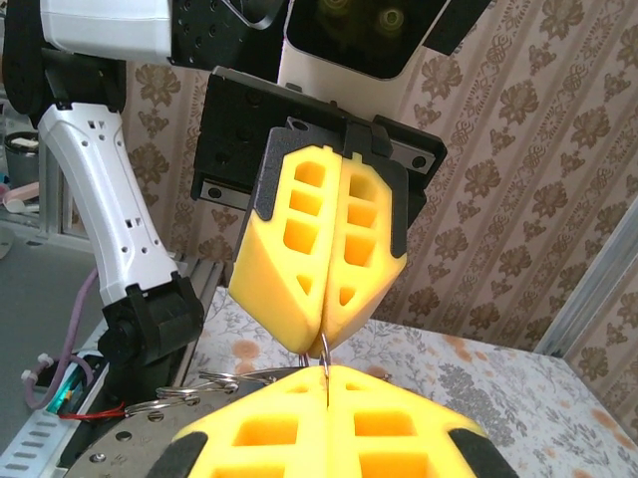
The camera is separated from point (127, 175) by 39 centimetres.
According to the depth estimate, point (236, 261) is 12 centimetres from the camera.
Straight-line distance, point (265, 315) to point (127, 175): 34 centimetres.
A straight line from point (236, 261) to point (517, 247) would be 75 centimetres long.
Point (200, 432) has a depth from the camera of 6 centimetres.
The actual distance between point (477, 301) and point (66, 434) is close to 72 centimetres.
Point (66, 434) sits 38 centimetres from the camera.
